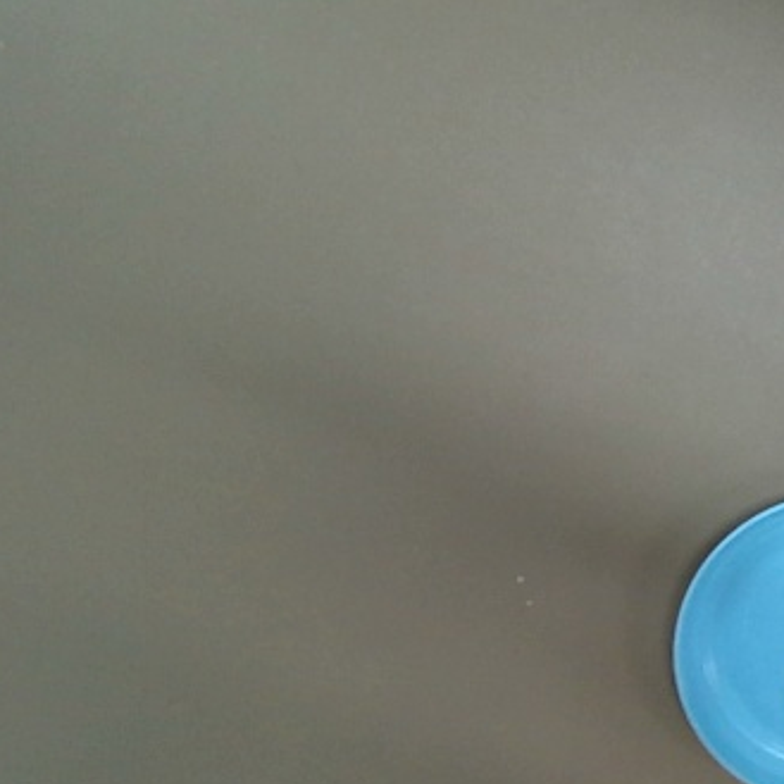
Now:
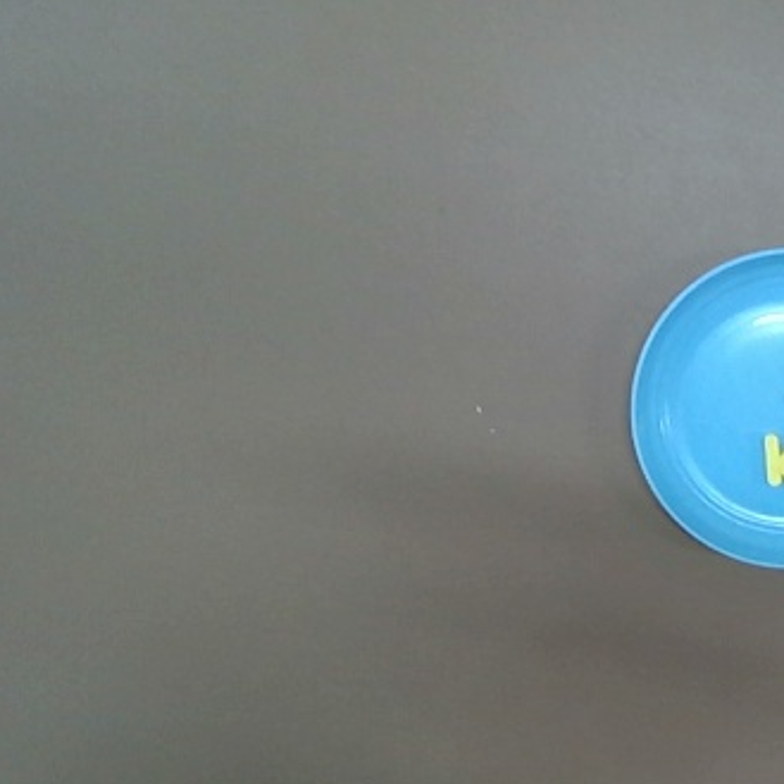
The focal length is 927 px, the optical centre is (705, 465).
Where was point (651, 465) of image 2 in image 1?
[686, 678]
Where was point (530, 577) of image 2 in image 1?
[535, 756]
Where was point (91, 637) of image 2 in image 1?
[64, 725]
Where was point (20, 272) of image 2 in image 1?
[79, 346]
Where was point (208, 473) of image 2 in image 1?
[226, 585]
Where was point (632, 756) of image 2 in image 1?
out of view
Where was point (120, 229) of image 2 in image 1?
[192, 325]
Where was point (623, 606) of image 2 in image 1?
out of view
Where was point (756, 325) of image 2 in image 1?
out of view
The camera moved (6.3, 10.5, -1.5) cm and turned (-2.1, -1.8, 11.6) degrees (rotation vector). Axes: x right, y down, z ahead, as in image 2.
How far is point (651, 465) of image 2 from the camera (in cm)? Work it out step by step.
In image 1: (686, 678)
Lens distortion: small
With the camera's turn undone = (686, 678) rotated by (2.1, 1.8, -11.6) degrees = (754, 639)
Disparity in y = 639 - 465 = 174 px
Pixels from centre = 639 - 465 = 174 px
Depth = (focal length * move down - pixels from centre * move ahead) / disparity = (927 * 10.5 - 174 * (-1.5)) / 174 = (9733.5 - (-261)) / 174 = 9994.5 / 174 = 57.4 cm
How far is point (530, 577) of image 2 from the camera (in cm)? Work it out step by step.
In image 1: (535, 756)
Lens distortion: small
With the camera's turn undone = (535, 756) rotated by (2.1, 1.8, -11.6) degrees = (624, 743)
Disparity in y = 743 - 577 = 166 px
Pixels from centre = 743 - 465 = 278 px
Depth = (focal length * move down - pixels from centre * move ahead) / disparity = (927 * 10.5 - 278 * (-1.5)) / 166 = (9733.5 - (-417)) / 166 = 10150.5 / 166 = 61.1 cm
